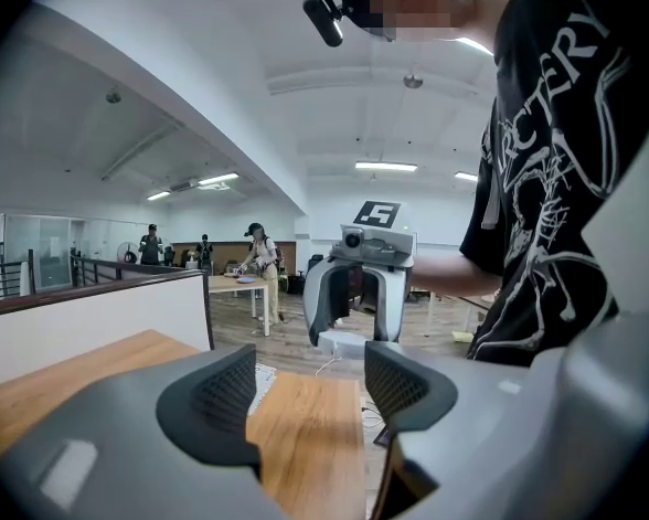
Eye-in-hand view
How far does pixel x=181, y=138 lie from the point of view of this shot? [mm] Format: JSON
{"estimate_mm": 2147}
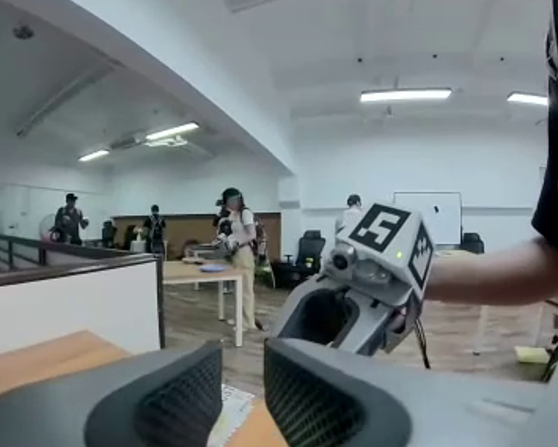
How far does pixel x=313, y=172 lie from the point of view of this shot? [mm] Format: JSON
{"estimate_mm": 4459}
